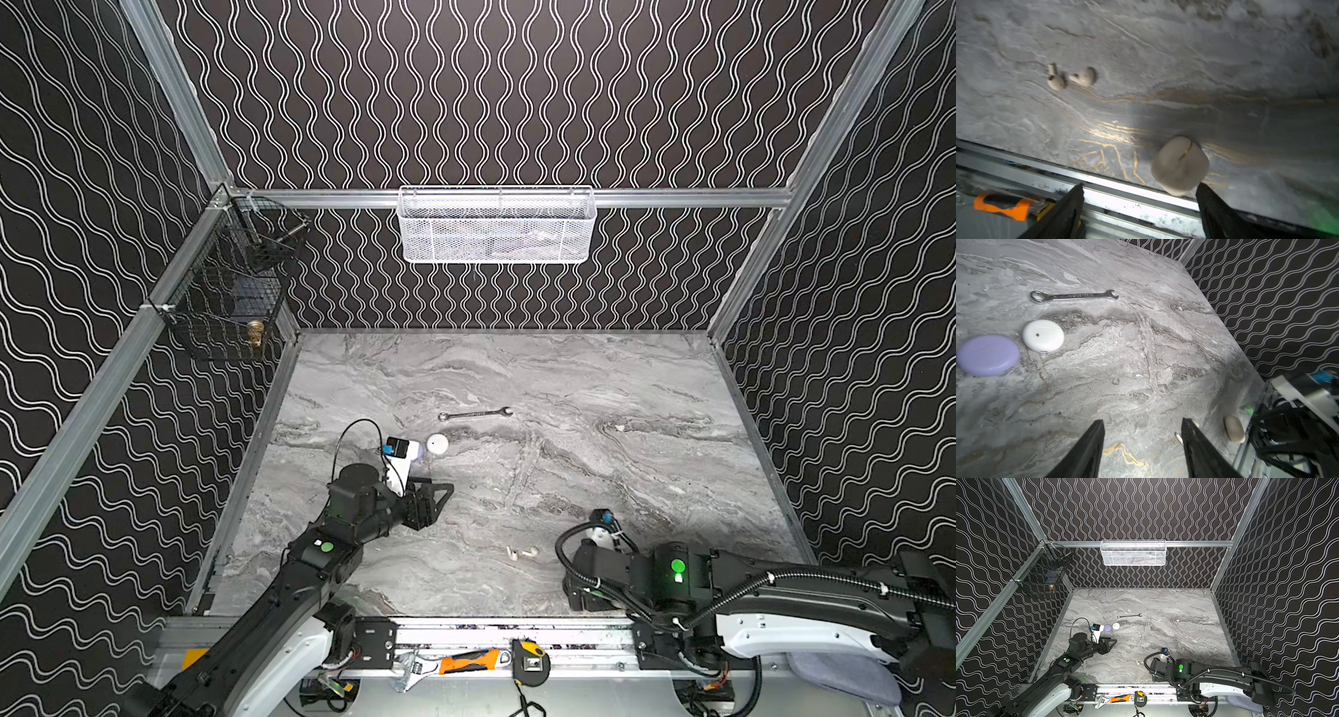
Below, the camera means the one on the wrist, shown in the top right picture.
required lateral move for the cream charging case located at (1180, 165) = right
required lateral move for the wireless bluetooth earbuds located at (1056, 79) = left
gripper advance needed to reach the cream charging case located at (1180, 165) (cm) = 2.8
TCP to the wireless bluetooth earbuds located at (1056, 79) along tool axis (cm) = 9.1
